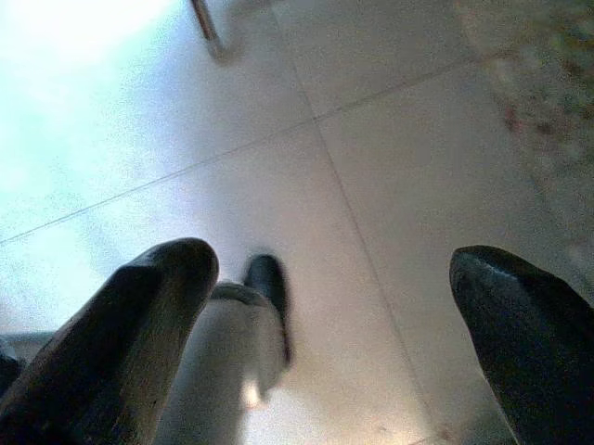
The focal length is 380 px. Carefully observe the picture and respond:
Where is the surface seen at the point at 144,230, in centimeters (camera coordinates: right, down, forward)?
(-25.8, 2.1, 63.5)

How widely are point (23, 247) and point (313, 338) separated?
515mm

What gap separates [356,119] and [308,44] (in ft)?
0.50

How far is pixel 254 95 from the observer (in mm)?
639

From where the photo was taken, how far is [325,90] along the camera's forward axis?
2.108 ft

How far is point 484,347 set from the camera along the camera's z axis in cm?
8.2

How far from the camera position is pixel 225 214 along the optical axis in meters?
0.64

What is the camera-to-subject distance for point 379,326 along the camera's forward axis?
0.64m

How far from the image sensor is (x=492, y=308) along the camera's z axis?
7.8cm

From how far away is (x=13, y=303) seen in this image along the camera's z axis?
0.63m

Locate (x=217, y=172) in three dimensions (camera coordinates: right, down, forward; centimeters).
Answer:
(-13.4, -7.7, 63.7)

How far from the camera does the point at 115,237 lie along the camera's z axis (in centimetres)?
63.5

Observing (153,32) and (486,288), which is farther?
(153,32)

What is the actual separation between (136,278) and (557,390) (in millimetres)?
74

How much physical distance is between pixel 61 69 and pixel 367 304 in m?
0.66

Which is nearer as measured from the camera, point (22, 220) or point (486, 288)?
point (486, 288)

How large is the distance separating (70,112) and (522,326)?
2.430 ft

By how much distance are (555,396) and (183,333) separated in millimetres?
71

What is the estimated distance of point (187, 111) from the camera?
63.7 cm

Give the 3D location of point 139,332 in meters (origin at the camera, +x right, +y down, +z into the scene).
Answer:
(-0.025, 0.018, 0.060)

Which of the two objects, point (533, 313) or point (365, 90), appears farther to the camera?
point (365, 90)
